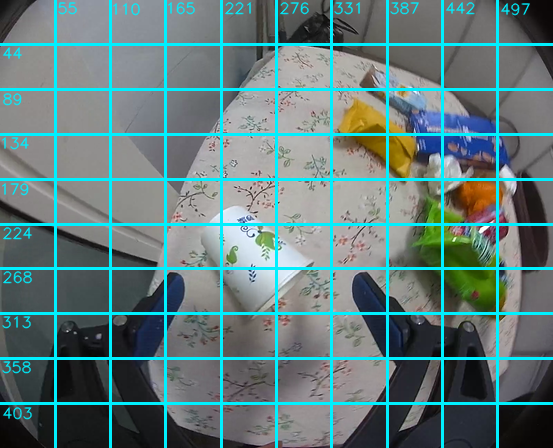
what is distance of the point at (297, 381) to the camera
0.167 metres
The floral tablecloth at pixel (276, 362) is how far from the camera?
0.176 metres
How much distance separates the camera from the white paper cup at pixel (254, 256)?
0.149 metres
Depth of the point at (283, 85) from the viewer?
0.281 metres
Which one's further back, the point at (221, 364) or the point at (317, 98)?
The point at (317, 98)
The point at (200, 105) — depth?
0.409 metres
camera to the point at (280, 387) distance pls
0.165 metres
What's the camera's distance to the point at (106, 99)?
0.175 metres
